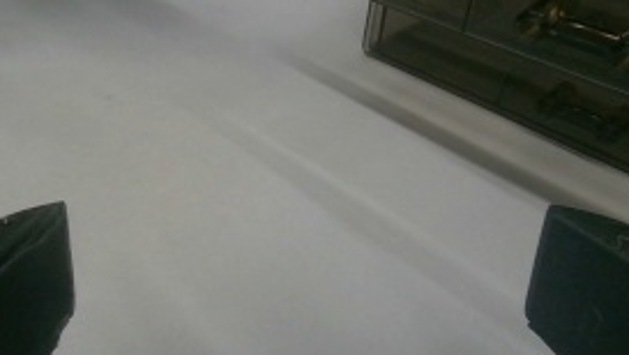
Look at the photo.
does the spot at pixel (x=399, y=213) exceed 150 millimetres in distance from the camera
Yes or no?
Yes.
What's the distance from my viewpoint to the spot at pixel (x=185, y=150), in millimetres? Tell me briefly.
227 millimetres or so.
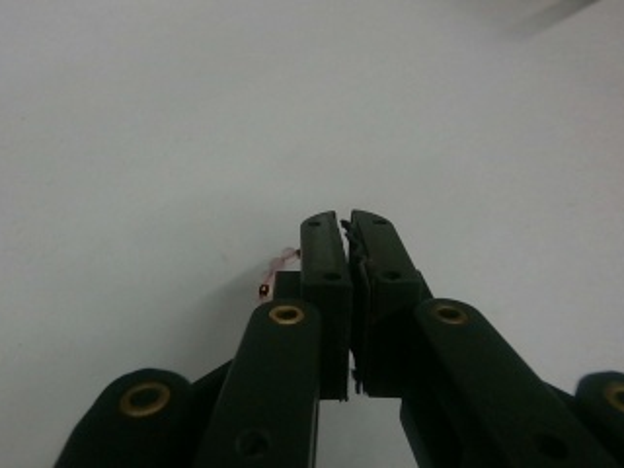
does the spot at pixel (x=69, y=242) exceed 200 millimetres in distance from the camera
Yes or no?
No.
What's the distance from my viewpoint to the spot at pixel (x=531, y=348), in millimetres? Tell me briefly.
129 millimetres or so.
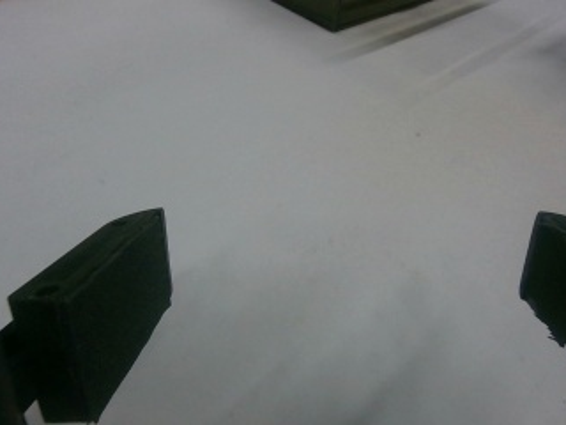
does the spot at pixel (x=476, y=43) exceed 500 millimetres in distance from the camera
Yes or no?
No.
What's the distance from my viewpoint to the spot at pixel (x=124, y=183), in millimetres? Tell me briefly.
194 millimetres or so.
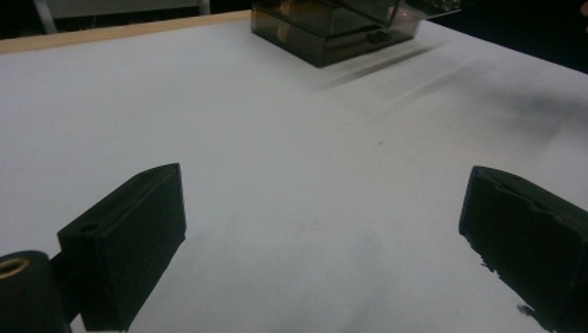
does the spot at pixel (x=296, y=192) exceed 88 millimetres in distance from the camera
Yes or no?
Yes.
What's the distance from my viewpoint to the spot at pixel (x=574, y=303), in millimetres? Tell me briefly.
60 millimetres or so.
